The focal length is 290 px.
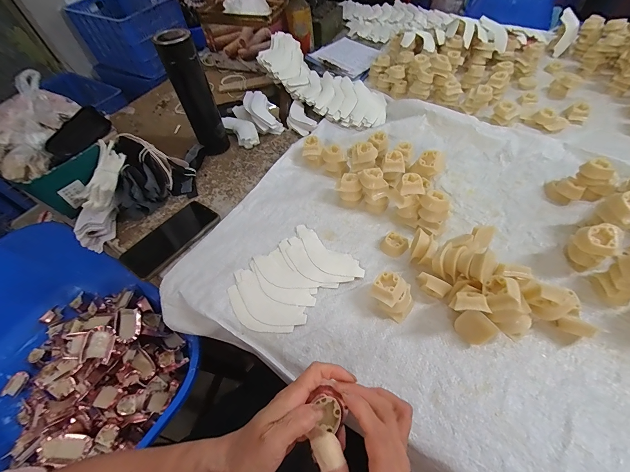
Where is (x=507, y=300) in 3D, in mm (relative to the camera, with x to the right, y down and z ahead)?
(225, 75, 337)

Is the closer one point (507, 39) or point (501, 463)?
point (501, 463)

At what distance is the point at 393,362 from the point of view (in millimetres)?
363

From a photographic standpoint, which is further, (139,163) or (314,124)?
(314,124)

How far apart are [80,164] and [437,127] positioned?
700 millimetres

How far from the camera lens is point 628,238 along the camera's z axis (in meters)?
0.462

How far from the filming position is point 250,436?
24.0 centimetres

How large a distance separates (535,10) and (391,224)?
7.592ft

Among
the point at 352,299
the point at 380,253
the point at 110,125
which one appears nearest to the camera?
the point at 352,299

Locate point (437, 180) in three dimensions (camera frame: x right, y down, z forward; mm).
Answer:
(232, -106, 549)

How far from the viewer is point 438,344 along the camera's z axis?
0.374 meters

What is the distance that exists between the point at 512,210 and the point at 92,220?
0.725 m

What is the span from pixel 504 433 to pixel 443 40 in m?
0.838

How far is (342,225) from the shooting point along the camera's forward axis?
50.0 centimetres

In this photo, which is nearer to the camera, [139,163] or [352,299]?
[352,299]

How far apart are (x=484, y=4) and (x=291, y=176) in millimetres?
2397

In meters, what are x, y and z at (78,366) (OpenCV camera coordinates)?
(-0.386, 0.214, 0.471)

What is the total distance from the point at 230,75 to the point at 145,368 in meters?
0.810

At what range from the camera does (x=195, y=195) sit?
57.5 cm

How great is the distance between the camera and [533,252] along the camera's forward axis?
0.441 meters

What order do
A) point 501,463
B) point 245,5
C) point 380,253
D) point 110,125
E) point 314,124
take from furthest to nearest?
point 245,5, point 314,124, point 110,125, point 380,253, point 501,463

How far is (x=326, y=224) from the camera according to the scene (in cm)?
50.6

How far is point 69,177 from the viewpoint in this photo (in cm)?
51.8
